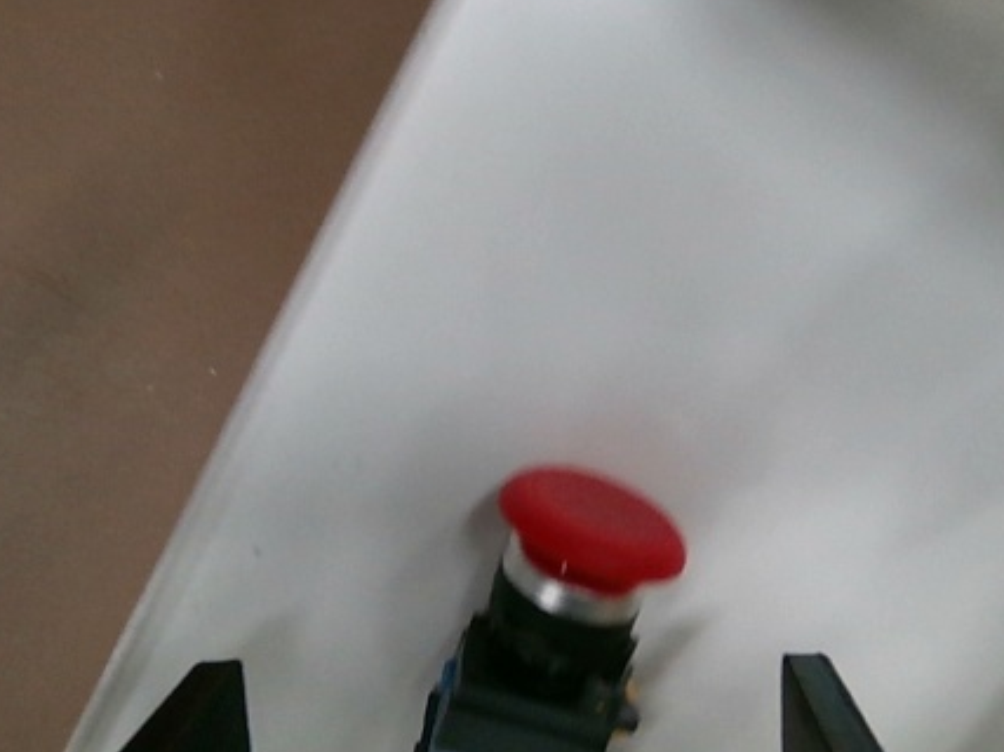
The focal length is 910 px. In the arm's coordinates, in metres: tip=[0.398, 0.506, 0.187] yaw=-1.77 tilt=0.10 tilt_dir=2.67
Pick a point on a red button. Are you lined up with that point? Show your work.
Red button: at (588, 534)
Where the gripper would land: (523, 607)
Error right in the picture ≈ 0.014 m
Error up in the picture ≈ 0.016 m
Picture right, in the arm's axes = (cos(yaw), sin(yaw)) = (cos(-1.77), sin(-1.77)) = (-0.198, -0.980)
Picture up, in the arm's axes = (-sin(yaw), cos(yaw)) = (0.980, -0.198)
Move = error right · picture right + error up · picture up = 0.014 · (-0.198, -0.980) + 0.016 · (0.980, -0.198) = (0.013, -0.017) m
New position = tip + move = (0.398, 0.506) + (0.013, -0.017) = (0.411, 0.489) m
Distance to move = √(0.013² + (-0.017)²) = 0.021 m
Lined up (within 0.02 m)? 0.021 ≥ 0.02, so no
